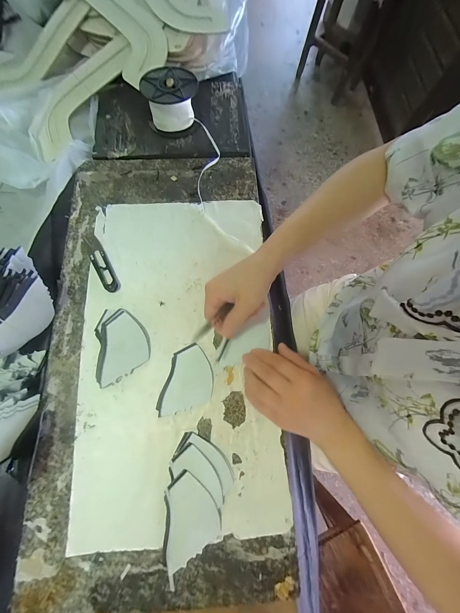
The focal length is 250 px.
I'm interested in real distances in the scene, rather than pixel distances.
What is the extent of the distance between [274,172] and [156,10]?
3.405ft

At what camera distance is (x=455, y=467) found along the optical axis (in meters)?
0.179

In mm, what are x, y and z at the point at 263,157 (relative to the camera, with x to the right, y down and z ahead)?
(191, -851, 1409)

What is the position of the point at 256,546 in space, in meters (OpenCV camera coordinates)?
(0.029, 0.268, 0.276)

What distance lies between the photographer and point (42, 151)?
1.398 feet

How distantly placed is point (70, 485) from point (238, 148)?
56.6 centimetres

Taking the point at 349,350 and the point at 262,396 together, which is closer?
the point at 262,396

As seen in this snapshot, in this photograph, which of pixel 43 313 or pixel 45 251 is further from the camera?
pixel 45 251

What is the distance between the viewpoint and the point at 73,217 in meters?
0.389

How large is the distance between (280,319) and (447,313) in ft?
1.036

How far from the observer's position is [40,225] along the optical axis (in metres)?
0.371

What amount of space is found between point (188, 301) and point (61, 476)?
258 mm

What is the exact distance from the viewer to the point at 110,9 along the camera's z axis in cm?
48.1

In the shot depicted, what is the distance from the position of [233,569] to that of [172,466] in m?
0.125

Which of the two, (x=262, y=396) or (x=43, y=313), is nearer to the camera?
(x=262, y=396)

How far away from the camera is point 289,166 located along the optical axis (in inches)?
57.64

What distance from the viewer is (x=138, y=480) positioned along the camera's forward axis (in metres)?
0.288

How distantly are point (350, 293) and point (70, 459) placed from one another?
45.6cm

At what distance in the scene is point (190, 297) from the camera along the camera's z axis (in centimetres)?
35.8

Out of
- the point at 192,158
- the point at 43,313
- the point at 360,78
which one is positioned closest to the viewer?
the point at 43,313

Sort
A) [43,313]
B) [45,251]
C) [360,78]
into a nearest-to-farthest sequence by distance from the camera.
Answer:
1. [43,313]
2. [45,251]
3. [360,78]

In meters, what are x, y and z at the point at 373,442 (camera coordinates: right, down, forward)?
(0.160, 0.152, 0.276)

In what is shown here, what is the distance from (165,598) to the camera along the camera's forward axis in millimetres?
260
